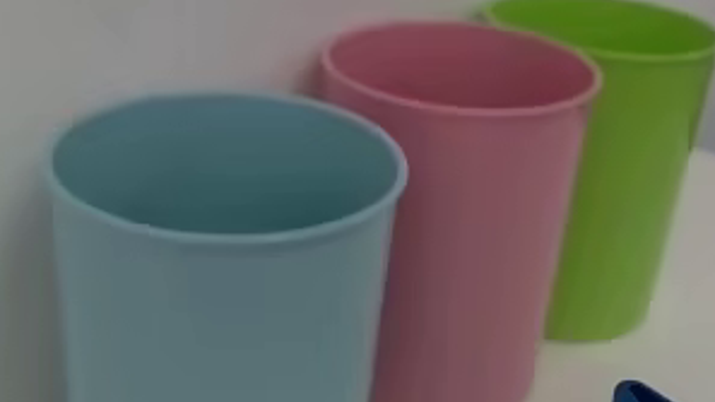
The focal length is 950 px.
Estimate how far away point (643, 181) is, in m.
0.64
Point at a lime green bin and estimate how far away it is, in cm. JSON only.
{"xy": [639, 138], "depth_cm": 62.0}
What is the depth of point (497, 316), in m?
0.56
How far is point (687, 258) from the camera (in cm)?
80.3
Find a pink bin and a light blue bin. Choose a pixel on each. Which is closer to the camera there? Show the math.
Pink bin: at (492, 143), depth: about 50.7 cm
Light blue bin: at (217, 304), depth: about 37.6 cm
Compare the depths: 37.6 < 50.7
Closer: light blue bin
